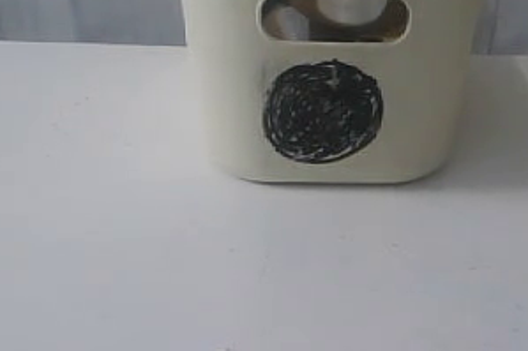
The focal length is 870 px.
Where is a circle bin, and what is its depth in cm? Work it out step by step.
Pixel: (297, 108)
Opposite edges: (186, 29), (475, 29)
Span in pixels = 475 − 186 = 289 px
Real span ≈ 15.7 cm
Distance = focal length × real span ÷ span in pixels = 870 × 15.7 ÷ 289 = 47.3 cm
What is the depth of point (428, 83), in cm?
47.7
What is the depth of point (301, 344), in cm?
39.7
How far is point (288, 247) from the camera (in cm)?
46.3
